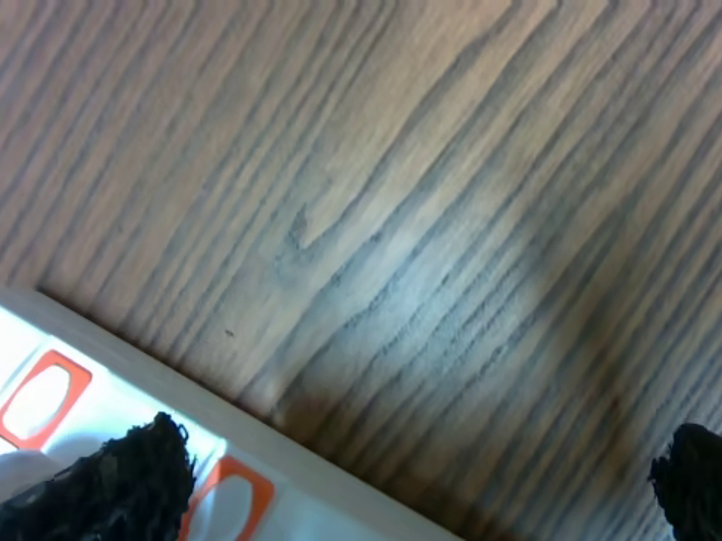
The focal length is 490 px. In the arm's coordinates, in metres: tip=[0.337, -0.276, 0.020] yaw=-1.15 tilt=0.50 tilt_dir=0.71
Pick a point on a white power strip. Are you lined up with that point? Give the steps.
White power strip: at (59, 385)
Going straight down, the gripper lands at: (452, 412)
Offset right in the picture ≈ -0.093 m
Offset up in the picture ≈ 0.007 m
Picture right, in the arm's axes = (cos(yaw), sin(yaw)) = (cos(-1.15), sin(-1.15)) = (0.408, -0.913)
Picture up, in the arm's axes = (-sin(yaw), cos(yaw)) = (0.913, 0.408)
Move = offset right × picture right + offset up × picture up = -0.093 × (0.408, -0.913) + 0.007 × (0.913, 0.408) = (-0.032, 0.088) m
Target = tip + move = (0.337, -0.276) + (-0.032, 0.088) = (0.305, -0.188) m
Length of the move = √((-0.032)² + 0.088²) = 0.094 m
Lined up (within 0.02 m)? 0.094 ≥ 0.02, so no
